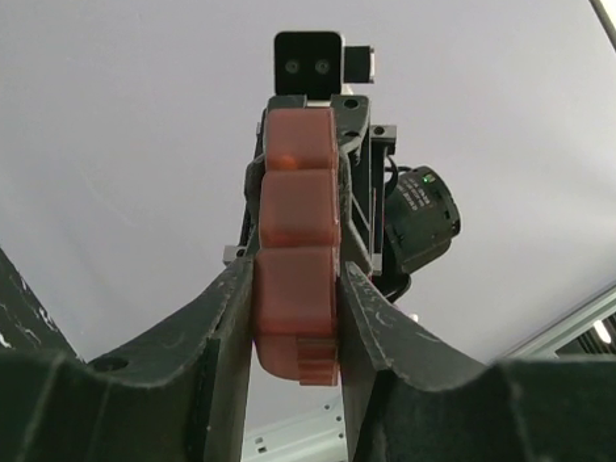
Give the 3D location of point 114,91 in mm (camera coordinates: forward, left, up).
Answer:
(754, 291, 211)

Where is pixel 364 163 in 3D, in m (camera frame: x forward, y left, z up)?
(0.259, -0.028, 0.034)

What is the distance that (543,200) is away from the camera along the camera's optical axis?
82.6 centimetres

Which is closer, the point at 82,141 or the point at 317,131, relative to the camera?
the point at 317,131

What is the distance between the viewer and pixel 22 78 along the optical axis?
2.427ft

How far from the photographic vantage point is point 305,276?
13.3 cm

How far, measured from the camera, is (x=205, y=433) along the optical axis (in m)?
0.07

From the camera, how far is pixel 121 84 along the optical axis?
75.4cm

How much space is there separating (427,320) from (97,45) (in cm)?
66.7

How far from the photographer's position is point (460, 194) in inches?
32.06

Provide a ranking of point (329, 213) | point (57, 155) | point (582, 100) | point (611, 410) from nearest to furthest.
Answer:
point (611, 410), point (329, 213), point (57, 155), point (582, 100)

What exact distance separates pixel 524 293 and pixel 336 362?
2.592 ft

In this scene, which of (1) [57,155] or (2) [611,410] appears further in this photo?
(1) [57,155]

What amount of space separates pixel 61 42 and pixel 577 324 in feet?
3.03

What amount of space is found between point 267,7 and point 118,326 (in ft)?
1.77

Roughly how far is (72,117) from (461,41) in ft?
1.99

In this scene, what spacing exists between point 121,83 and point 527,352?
770mm

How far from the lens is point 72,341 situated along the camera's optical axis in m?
0.74

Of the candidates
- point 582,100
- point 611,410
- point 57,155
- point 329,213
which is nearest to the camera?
point 611,410

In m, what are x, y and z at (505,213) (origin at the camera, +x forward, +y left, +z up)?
(0.825, -0.316, 0.029)

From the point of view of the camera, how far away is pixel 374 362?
77mm

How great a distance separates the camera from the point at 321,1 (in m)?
0.77
